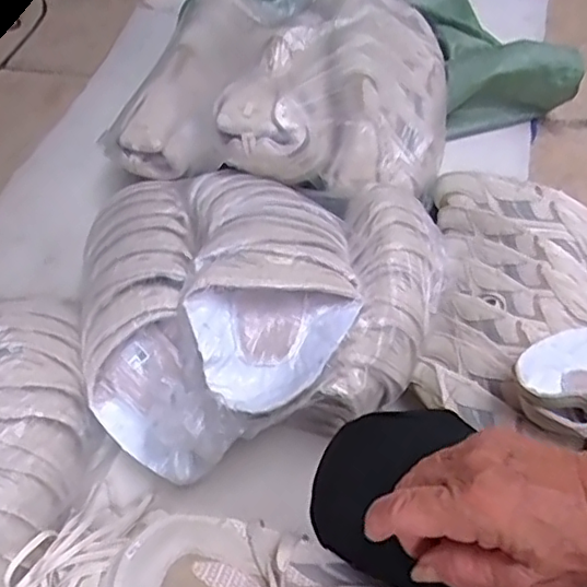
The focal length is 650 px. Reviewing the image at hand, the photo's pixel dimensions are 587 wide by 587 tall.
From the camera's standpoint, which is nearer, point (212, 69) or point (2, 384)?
point (2, 384)

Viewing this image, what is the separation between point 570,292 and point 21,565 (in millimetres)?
679

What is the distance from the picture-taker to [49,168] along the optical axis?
3.577 ft

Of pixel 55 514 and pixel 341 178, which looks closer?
pixel 55 514

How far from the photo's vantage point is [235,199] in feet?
2.65

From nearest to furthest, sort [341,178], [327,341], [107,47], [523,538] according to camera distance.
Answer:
[523,538] < [327,341] < [341,178] < [107,47]

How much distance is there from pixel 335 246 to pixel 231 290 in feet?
0.49

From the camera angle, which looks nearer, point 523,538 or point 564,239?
point 523,538

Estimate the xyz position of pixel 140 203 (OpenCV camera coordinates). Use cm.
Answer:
(-20.6, -12.1, 87.8)

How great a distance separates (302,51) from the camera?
0.90m

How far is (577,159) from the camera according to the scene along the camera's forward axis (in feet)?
3.61

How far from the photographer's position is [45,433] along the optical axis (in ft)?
2.35

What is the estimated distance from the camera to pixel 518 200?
0.85 metres

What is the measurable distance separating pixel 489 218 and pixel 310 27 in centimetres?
36.3

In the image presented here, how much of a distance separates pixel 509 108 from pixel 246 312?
2.098ft

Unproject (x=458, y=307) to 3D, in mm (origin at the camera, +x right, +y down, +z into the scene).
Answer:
(201, 17, 798)

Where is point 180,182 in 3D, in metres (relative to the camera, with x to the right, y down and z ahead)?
(-0.161, -0.159, 0.929)

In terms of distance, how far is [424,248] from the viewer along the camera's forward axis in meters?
0.80

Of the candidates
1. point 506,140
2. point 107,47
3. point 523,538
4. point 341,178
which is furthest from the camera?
point 107,47

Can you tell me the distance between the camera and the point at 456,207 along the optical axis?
2.936 feet

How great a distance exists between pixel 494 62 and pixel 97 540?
920 millimetres

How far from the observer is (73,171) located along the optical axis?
1.08 m

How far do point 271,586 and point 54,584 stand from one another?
0.41 meters
